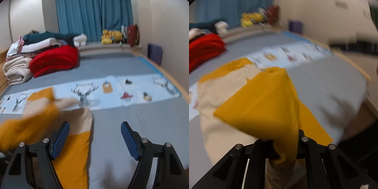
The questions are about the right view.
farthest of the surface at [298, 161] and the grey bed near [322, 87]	the grey bed near [322, 87]
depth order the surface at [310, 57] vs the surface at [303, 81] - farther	the surface at [310, 57]
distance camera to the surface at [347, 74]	49.7 cm
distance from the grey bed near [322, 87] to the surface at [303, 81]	9.7 cm
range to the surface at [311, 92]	36.8 cm
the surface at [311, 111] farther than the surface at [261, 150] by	24.5 cm
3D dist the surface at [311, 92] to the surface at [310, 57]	35.9 cm
